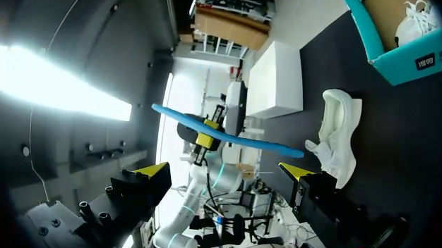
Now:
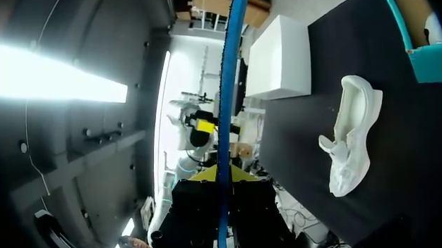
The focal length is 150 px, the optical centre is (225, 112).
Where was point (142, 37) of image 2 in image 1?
[146, 58]
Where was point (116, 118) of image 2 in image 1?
[118, 135]
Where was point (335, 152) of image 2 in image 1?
[319, 151]
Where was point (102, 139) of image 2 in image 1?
[104, 156]
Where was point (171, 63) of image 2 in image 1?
[173, 85]
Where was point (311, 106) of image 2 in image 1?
[303, 121]
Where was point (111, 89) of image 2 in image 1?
[114, 105]
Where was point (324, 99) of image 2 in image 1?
[314, 114]
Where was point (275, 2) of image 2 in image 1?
[273, 25]
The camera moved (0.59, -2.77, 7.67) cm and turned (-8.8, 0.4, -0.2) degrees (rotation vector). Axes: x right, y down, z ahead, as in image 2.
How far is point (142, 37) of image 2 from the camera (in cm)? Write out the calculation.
Match in image 1: (146, 58)
Lens distortion: too large to triangulate
Depth by eye ≈ 386.7 cm
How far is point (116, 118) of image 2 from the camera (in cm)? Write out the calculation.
Match in image 1: (118, 135)
Lens distortion: too large to triangulate
Depth by eye ≈ 322.0 cm
